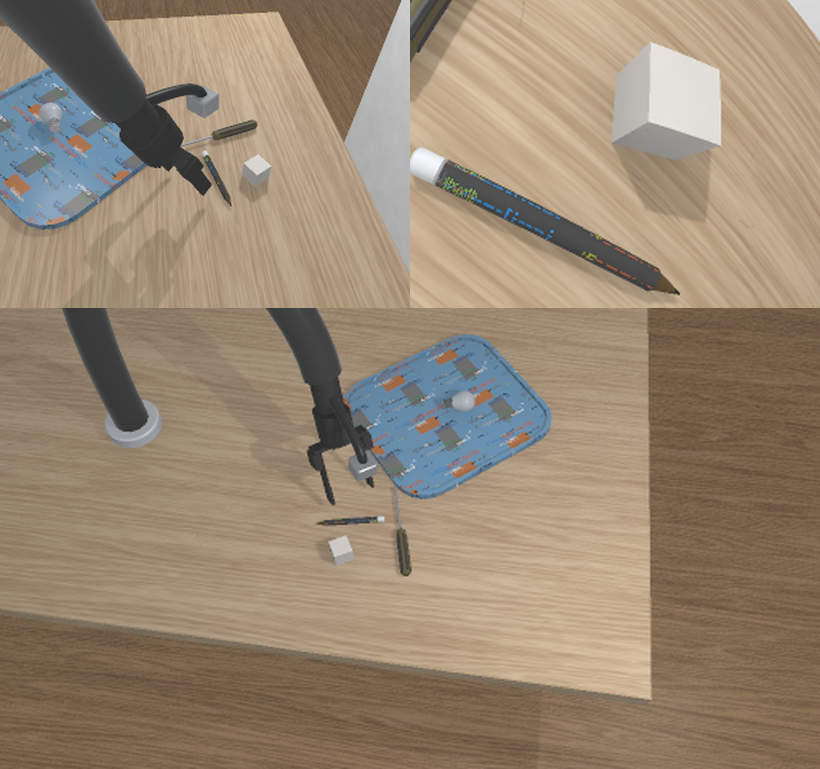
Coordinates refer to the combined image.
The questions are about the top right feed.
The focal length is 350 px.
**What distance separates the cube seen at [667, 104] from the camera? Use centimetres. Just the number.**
11.1

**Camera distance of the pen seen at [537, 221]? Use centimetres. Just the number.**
10.6

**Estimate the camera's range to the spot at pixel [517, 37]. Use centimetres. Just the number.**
12.7

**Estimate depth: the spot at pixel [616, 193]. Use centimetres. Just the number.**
12.9

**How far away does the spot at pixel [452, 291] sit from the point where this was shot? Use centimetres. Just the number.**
9.8

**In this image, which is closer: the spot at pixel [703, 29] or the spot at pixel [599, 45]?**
spot at pixel [599, 45]

